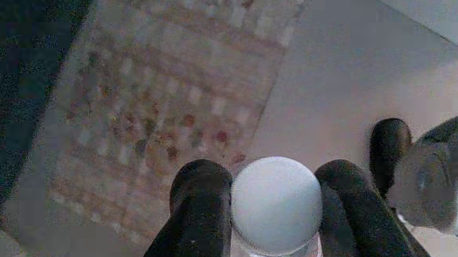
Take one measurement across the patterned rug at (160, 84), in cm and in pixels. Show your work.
Physical size ≈ 40.6 cm
Endpoints: (82, 55), (258, 121)
Apparent size = √((258 - 82)² + (121 - 55)²) = 188 px
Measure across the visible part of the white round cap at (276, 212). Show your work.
Physical size ≈ 2.7 cm
Endpoints: (272, 157), (280, 254)
Apparent size = √((280 - 272)² + (254 - 157)²) = 97 px
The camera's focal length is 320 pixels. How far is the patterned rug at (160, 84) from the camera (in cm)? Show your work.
Distance = focal length × physical size / apparent size = 320 × 40.6 / 188 = 69.1 cm
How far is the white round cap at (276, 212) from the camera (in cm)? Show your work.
Distance = focal length × physical size / apparent size = 320 × 2.7 / 97 = 8.9 cm
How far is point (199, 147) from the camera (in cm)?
67.1
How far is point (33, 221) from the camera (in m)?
0.787
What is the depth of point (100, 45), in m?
0.677
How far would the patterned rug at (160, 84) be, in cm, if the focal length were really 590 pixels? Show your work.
Distance = focal length × physical size / apparent size = 590 × 40.6 / 188 = 127.4 cm
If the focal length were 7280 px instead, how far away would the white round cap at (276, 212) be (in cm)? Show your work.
Distance = focal length × physical size / apparent size = 7280 × 2.7 / 97 = 202.6 cm
